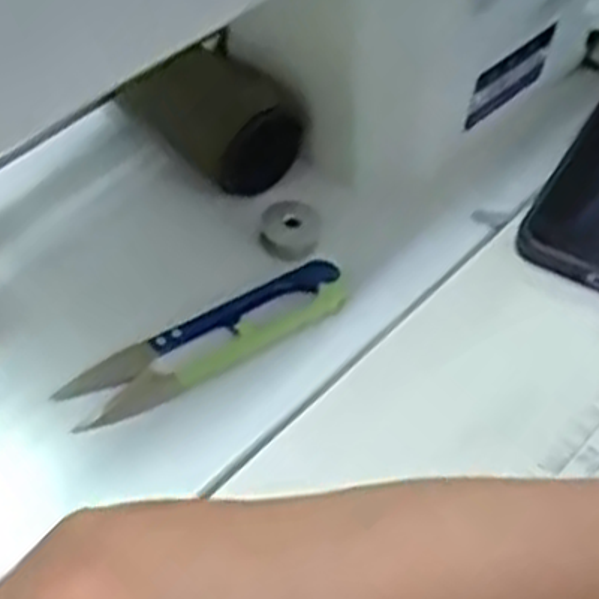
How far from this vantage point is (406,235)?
0.461m

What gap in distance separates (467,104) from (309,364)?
0.129 meters

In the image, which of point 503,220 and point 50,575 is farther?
point 503,220

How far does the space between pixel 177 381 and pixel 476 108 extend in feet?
0.580

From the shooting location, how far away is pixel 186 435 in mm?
415

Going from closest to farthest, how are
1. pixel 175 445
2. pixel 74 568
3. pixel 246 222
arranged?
pixel 74 568
pixel 175 445
pixel 246 222

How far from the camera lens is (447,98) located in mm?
462

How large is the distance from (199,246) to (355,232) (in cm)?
6.3

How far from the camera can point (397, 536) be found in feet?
0.814

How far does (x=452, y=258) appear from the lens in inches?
18.46

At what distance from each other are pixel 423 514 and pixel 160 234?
0.234 m

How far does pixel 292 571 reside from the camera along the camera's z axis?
23.8cm

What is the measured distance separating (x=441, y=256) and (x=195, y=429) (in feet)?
0.415

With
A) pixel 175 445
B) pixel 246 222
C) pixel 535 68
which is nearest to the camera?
pixel 175 445

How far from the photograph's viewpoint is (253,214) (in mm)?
459

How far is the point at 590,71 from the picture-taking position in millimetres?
535

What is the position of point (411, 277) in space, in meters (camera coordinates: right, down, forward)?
(0.045, -0.009, 0.461)

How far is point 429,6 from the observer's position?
41.4 cm

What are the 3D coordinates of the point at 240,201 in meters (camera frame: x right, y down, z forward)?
(-0.024, -0.040, 0.461)

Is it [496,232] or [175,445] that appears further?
[496,232]

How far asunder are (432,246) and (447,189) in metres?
0.026

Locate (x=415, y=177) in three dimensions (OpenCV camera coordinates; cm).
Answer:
(4.7, -4.9, 46.7)
